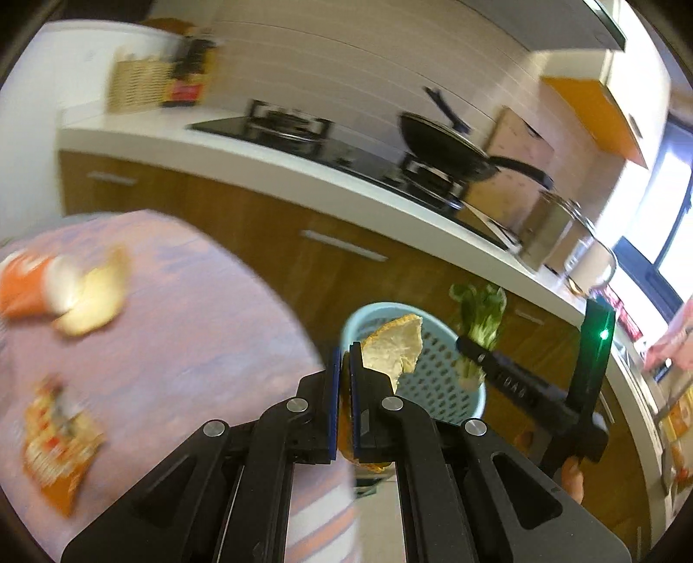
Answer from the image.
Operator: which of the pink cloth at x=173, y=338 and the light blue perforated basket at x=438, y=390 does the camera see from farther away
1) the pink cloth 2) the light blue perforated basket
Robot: 2) the light blue perforated basket
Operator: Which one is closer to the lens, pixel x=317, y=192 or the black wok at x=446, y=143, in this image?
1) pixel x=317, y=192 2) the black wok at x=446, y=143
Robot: 1) pixel x=317, y=192
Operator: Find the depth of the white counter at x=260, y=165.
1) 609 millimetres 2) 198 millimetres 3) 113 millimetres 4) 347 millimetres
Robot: 4) 347 millimetres
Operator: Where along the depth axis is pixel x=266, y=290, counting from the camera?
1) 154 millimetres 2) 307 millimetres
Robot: 2) 307 millimetres
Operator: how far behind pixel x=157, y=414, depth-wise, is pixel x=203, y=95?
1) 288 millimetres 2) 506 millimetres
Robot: 2) 506 millimetres
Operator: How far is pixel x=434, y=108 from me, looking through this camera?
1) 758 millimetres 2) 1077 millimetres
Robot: 1) 758 millimetres
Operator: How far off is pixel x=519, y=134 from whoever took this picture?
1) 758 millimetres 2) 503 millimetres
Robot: 1) 758 millimetres
